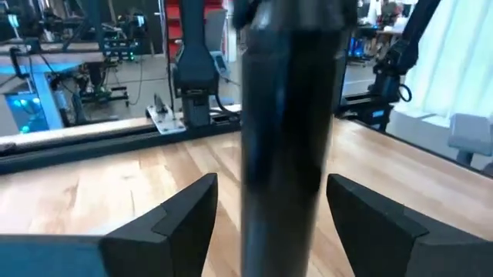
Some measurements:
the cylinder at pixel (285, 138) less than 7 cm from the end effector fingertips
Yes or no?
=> Yes.
